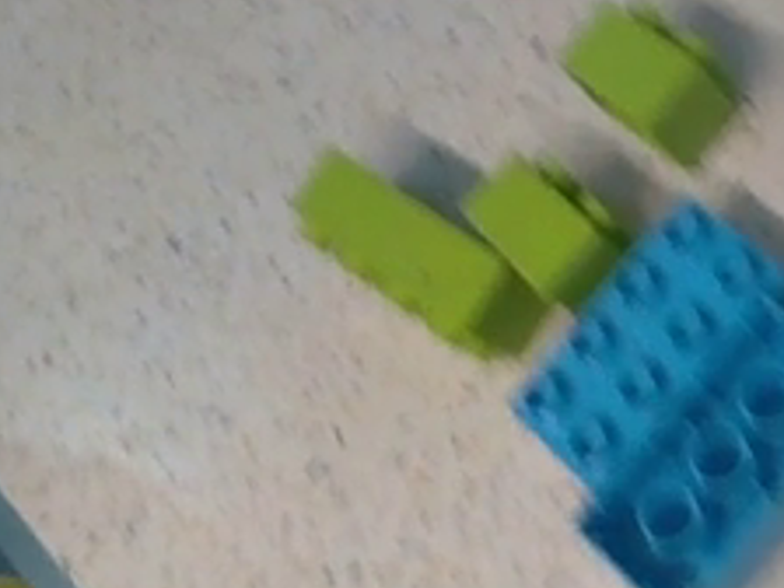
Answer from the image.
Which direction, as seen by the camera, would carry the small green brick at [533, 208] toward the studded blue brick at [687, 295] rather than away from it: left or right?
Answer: right
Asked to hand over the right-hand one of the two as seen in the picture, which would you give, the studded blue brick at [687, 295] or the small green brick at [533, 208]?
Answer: the studded blue brick
